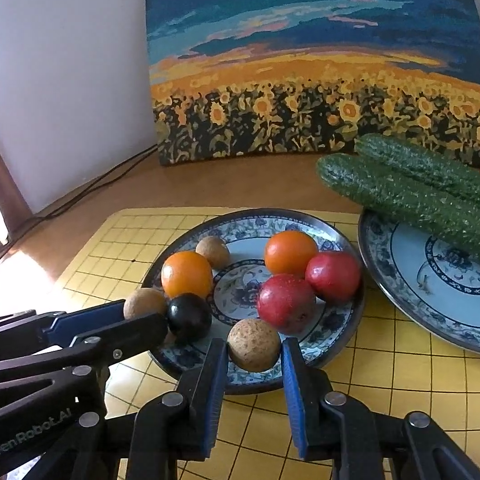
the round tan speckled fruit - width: 0.022 m
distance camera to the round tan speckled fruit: 0.113 m
